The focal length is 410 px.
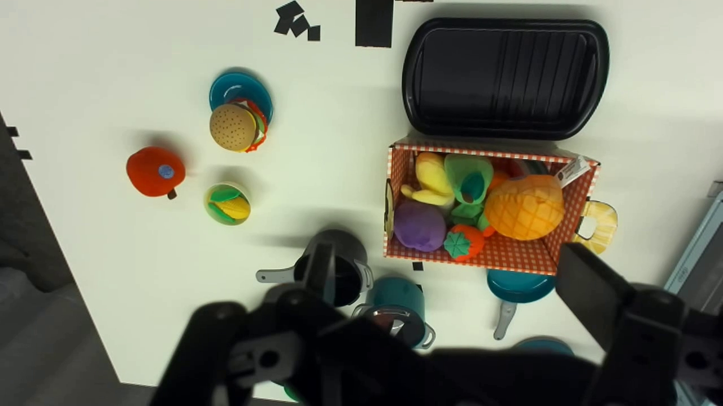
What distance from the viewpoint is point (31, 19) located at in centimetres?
60.2

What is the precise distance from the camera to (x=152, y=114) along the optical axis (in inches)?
25.81

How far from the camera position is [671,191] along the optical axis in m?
0.61

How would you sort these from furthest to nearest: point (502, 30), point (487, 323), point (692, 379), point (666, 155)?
point (487, 323) > point (666, 155) > point (502, 30) > point (692, 379)

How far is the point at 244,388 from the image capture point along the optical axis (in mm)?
111

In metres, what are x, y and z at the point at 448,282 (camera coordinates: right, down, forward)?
(0.154, 0.142, 0.748)

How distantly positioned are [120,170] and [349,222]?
409 mm

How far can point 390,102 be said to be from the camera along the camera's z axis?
59.6cm

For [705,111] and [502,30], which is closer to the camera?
[502,30]

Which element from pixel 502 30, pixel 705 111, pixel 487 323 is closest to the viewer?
pixel 502 30

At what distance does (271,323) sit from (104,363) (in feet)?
6.24

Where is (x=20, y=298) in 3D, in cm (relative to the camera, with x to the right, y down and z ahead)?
(-158.4, 43.8, 192.1)

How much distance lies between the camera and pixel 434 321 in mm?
801

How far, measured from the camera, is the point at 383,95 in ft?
1.94

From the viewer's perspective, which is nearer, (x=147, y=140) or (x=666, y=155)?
(x=666, y=155)

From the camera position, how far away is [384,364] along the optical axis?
84 mm

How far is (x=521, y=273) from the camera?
71.0cm

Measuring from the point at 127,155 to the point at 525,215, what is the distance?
25.01 inches

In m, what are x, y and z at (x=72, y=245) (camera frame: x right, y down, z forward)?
(-0.578, 0.083, 0.826)

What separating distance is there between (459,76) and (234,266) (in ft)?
1.76

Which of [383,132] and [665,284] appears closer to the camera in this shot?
[383,132]

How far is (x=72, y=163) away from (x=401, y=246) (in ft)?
1.94

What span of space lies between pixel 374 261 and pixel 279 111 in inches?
12.21
